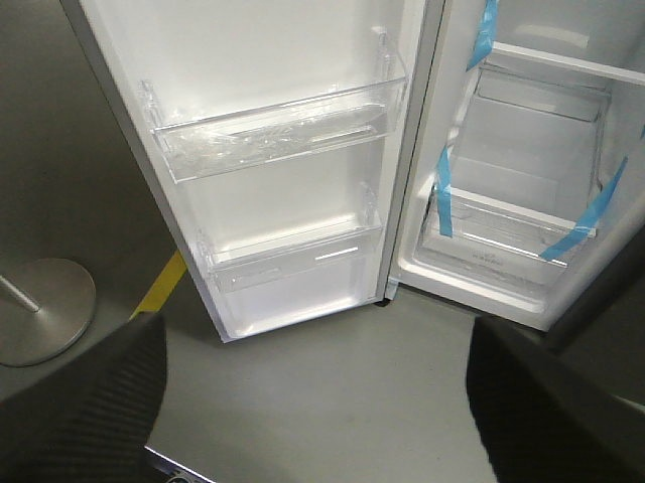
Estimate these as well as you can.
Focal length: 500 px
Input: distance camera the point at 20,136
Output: around 1566 millimeters
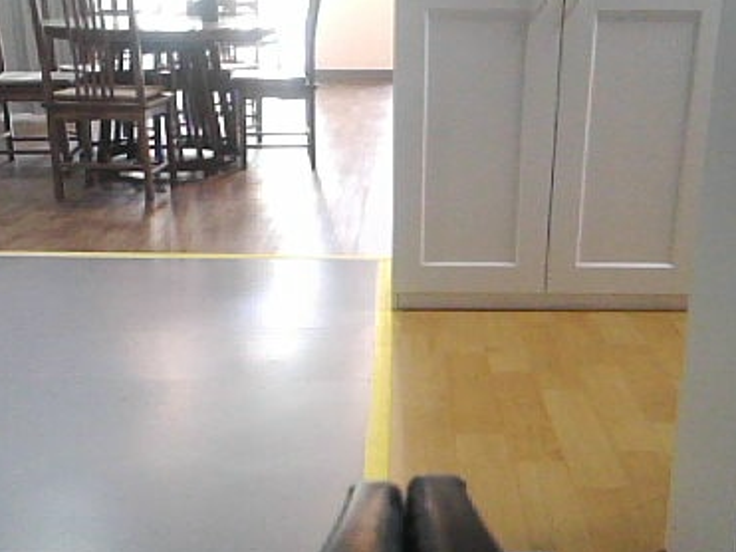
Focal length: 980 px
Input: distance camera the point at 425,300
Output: around 2954 millimeters
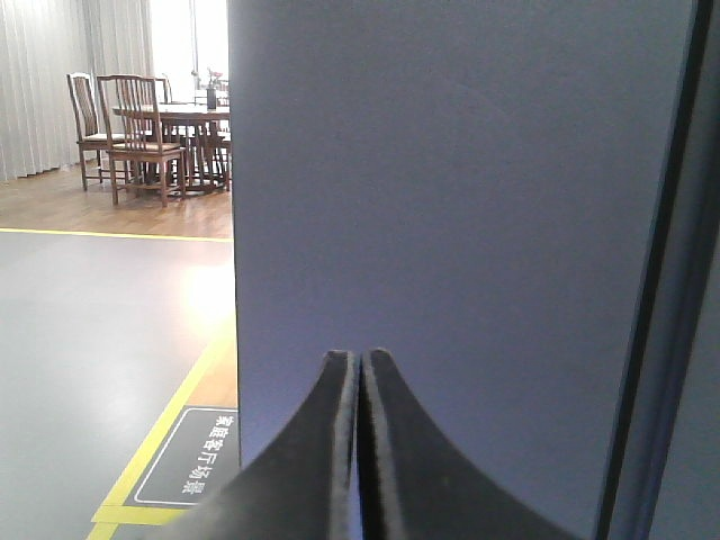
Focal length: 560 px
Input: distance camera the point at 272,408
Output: around 546 millimeters
